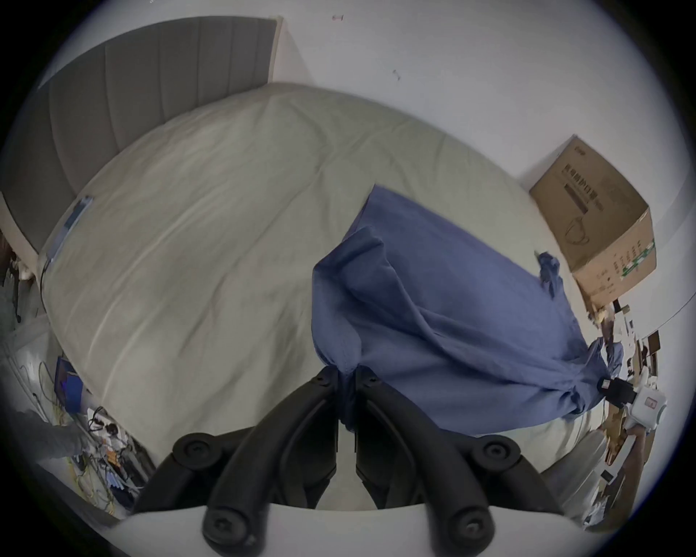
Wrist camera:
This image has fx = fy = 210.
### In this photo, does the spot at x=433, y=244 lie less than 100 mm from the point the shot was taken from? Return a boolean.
False

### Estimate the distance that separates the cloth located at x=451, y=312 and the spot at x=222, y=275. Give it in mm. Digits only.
243

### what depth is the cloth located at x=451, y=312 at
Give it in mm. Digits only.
212

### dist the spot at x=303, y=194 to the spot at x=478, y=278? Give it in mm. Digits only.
265

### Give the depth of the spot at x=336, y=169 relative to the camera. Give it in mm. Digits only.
298

